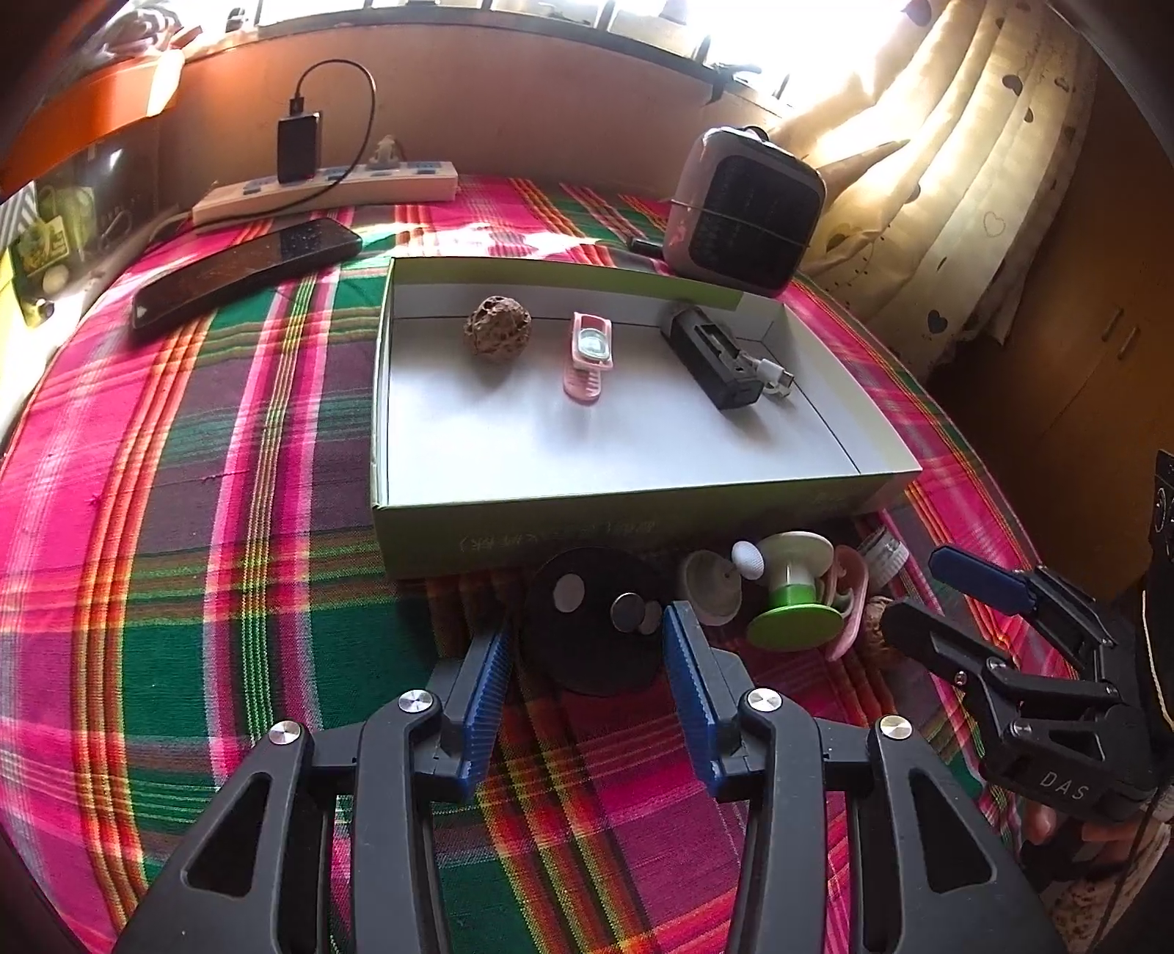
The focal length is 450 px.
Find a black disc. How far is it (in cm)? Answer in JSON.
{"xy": [588, 634], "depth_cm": 11.5}
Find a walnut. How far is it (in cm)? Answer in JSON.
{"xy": [495, 329], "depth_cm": 17.5}
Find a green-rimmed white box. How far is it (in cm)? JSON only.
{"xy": [491, 468], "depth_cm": 15.7}
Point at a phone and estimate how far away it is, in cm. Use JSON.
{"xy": [250, 266], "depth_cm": 18.9}
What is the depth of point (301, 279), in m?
0.21
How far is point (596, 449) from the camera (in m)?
0.18
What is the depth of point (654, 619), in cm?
12.2
